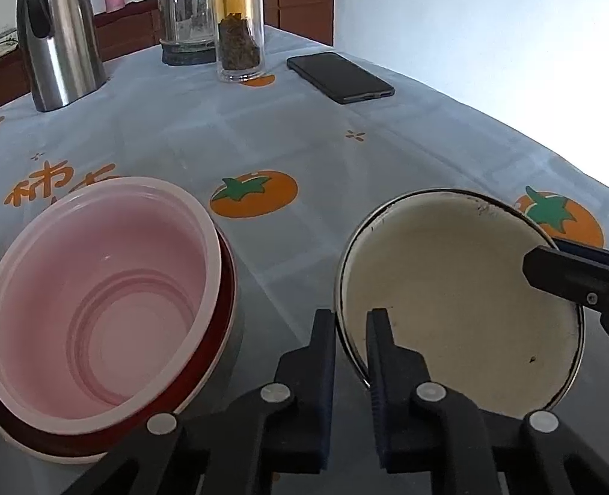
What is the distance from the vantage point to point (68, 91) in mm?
431

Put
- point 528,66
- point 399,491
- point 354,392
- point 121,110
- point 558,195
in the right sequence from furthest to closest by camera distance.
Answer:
point 528,66 > point 121,110 > point 558,195 > point 354,392 > point 399,491

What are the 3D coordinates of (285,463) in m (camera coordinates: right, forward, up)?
(-0.005, 0.069, -0.046)

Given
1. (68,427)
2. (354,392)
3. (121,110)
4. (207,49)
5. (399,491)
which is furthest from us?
(207,49)

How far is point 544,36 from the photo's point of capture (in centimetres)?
101.6

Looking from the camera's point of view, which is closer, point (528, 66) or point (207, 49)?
point (207, 49)

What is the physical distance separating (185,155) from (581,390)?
330mm

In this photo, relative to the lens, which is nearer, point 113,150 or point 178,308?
point 178,308

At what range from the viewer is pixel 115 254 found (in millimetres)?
170

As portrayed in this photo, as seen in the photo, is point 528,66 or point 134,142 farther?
point 528,66

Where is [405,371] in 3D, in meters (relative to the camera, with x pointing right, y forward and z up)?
(0.025, 0.090, -0.032)

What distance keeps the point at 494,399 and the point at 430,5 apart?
6.156 feet

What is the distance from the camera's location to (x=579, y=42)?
35.46 inches

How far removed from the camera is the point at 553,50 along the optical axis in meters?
1.013

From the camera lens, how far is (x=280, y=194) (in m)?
0.259

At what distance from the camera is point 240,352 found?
0.567 ft

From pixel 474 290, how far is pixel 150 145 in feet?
0.986

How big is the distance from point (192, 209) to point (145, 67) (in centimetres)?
51.8

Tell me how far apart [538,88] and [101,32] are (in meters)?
2.209

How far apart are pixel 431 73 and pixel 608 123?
3.139ft

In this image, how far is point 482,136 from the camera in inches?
12.37

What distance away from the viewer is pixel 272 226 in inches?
9.29

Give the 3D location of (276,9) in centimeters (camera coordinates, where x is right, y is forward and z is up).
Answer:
(-21.4, 198.2, 148.1)
